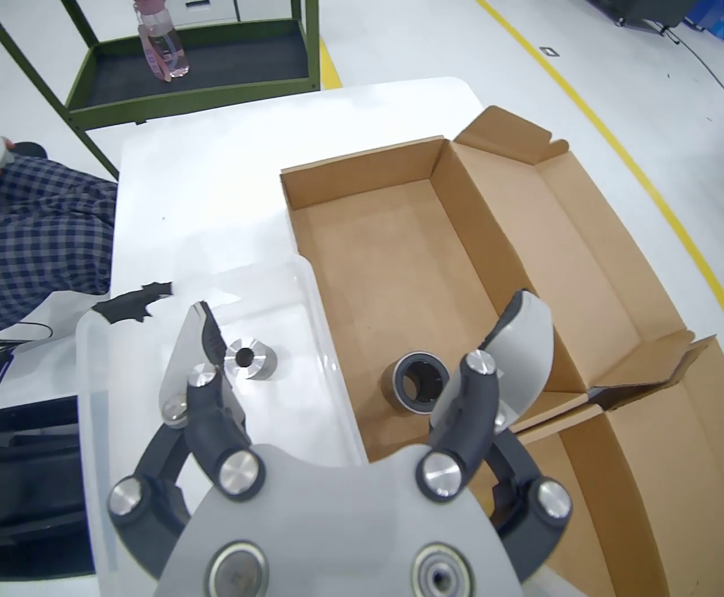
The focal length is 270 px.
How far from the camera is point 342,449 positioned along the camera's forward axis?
0.27 metres

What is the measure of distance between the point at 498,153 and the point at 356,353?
334mm

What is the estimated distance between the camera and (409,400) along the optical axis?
0.22 meters

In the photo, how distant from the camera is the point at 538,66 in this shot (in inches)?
57.96

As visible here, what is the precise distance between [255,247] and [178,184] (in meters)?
0.16

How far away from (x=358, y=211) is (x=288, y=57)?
2.375 feet

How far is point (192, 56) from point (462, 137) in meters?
0.90

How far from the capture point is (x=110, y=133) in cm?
115.5

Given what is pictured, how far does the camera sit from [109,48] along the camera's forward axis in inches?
28.73

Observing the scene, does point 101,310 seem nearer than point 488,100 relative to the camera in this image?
Yes

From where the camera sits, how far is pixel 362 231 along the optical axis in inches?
13.79

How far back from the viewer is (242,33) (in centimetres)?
78.7

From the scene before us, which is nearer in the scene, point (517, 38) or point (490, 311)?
point (490, 311)

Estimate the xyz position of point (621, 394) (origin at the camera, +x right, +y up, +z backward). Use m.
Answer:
(0.234, -0.093, -0.211)

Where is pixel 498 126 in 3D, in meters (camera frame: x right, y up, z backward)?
(0.185, 0.200, -0.326)

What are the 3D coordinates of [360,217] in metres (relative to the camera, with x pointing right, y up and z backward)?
(0.011, 0.090, -0.357)

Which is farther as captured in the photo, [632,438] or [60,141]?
[60,141]

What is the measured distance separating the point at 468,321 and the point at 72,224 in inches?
22.60

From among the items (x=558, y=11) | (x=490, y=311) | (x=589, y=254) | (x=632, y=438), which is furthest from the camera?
(x=558, y=11)

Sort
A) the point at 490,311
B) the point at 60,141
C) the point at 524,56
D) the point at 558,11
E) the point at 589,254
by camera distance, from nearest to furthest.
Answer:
1. the point at 490,311
2. the point at 589,254
3. the point at 60,141
4. the point at 524,56
5. the point at 558,11

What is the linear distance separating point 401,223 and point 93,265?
0.50 metres

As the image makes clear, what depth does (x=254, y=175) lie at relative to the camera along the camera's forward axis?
38.5cm

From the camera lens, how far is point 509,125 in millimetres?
330
